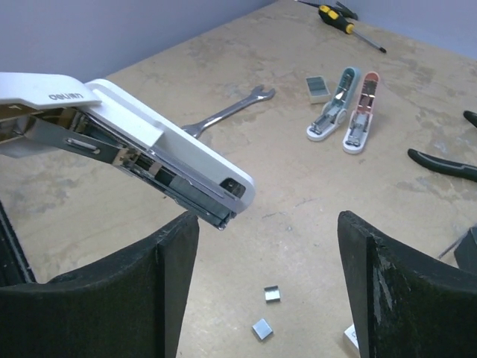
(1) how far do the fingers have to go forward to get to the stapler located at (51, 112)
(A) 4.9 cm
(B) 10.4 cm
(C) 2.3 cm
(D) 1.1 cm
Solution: (C)
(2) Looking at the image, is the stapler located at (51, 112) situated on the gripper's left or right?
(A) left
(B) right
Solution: (A)
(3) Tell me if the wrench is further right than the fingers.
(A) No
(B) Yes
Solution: (A)
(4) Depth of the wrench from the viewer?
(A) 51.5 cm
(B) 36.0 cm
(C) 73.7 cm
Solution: (A)
